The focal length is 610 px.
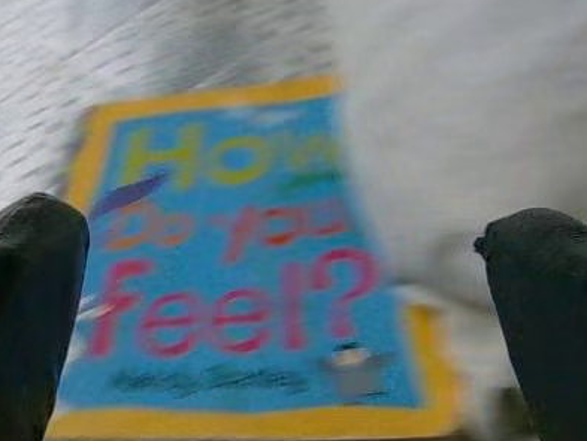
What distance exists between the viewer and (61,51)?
12.17 inches

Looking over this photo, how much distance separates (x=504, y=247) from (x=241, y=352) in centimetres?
9.2

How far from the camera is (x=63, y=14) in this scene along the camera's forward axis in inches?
13.38

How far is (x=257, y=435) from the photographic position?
15.9cm

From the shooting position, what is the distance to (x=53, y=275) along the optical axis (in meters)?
0.08

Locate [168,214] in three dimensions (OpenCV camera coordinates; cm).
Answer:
(-4.4, -0.2, 21.1)

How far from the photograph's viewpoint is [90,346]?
18.1cm

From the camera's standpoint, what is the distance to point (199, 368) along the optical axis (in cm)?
17.2

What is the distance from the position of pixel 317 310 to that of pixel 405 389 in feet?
0.11

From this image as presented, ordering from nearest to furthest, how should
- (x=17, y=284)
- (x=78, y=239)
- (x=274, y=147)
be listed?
(x=17, y=284), (x=78, y=239), (x=274, y=147)

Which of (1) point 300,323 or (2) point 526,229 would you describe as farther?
(1) point 300,323

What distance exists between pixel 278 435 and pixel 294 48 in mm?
167

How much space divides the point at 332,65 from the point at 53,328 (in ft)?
0.62

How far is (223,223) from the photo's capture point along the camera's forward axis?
0.667 ft

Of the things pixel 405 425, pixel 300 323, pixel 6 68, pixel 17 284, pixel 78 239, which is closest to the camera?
pixel 17 284

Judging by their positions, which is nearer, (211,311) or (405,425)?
(405,425)

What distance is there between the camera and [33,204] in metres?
0.09

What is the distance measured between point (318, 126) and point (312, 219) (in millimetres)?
43

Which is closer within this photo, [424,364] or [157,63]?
[424,364]

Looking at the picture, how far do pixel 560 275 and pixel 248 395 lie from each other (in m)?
0.10

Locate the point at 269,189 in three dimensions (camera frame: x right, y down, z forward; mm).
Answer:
(-8, -11, 208)

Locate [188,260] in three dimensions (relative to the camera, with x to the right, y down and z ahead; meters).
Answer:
(-0.034, 0.013, 0.196)

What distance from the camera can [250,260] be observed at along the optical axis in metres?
0.19
